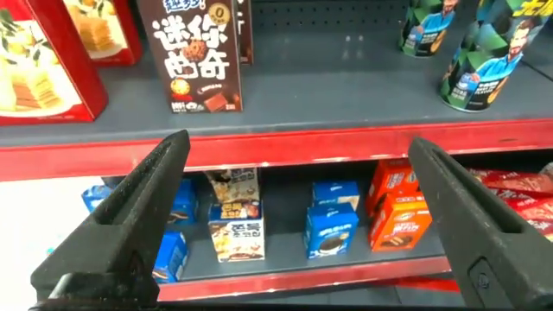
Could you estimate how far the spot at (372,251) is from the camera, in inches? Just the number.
26.9

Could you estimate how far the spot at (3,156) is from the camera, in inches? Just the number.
12.5

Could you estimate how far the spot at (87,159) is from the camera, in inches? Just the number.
13.0

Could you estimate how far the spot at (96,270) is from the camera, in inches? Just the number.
2.5

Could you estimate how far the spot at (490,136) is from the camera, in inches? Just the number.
14.4

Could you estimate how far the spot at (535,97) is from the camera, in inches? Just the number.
15.7

